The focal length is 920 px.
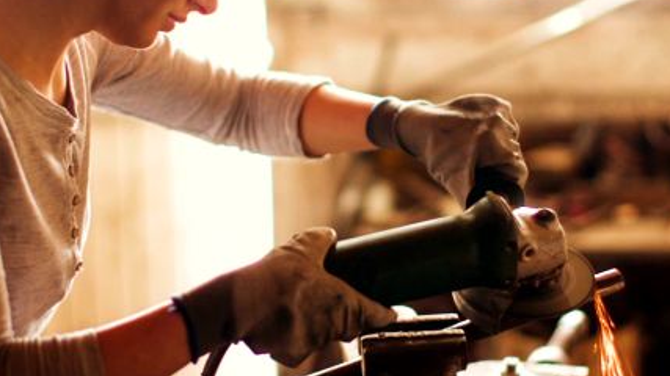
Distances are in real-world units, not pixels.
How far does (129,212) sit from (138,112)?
2.01 ft

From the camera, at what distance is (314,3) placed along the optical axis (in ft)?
12.0

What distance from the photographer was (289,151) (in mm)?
1386

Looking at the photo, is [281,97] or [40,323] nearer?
[40,323]

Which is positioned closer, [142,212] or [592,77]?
[142,212]

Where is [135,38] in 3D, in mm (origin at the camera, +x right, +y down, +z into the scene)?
(-219, -165, 1007)

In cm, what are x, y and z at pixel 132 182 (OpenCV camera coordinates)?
(-43, -1, 194)

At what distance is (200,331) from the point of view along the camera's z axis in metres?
0.84

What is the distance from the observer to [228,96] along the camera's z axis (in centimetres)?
135

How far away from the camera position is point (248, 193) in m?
2.74

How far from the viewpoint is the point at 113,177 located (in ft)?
6.04

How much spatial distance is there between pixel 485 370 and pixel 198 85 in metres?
0.57

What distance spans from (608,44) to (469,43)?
0.55m

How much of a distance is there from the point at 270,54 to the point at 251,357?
99 centimetres

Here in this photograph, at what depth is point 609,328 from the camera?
1.06 metres

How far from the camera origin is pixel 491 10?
366cm

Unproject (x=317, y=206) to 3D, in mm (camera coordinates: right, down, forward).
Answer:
(-64, 67, 3422)

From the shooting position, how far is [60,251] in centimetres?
103

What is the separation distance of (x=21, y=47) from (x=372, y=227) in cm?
225

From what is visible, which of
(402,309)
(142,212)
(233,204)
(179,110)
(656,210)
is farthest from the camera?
(656,210)

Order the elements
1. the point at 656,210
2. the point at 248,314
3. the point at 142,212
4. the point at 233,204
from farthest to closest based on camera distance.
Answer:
the point at 656,210, the point at 233,204, the point at 142,212, the point at 248,314

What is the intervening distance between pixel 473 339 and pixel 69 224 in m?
0.47
